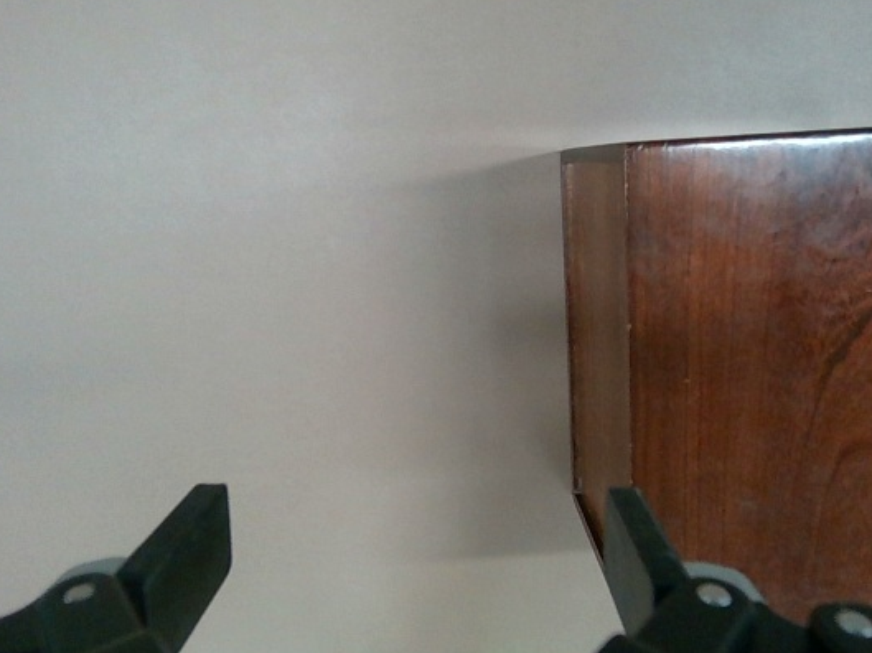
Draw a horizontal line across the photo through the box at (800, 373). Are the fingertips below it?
Yes.
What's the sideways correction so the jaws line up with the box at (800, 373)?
Roughly 9 in right.
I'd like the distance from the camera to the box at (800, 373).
Maybe 16 in.
